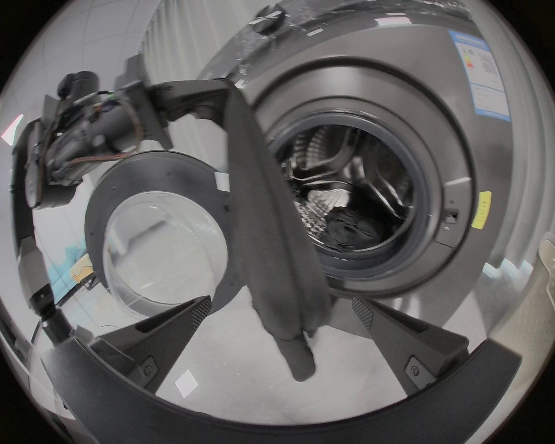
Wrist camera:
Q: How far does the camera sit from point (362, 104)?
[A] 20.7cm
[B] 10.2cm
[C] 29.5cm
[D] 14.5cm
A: [D] 14.5cm
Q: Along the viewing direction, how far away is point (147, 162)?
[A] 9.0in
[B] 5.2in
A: [A] 9.0in
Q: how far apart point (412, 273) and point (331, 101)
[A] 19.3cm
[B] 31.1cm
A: [B] 31.1cm
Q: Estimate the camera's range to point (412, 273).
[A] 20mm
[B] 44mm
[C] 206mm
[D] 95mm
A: [C] 206mm
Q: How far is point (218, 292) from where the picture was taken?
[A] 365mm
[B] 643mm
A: [A] 365mm
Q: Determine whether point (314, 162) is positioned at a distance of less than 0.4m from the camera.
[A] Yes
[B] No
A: [B] No
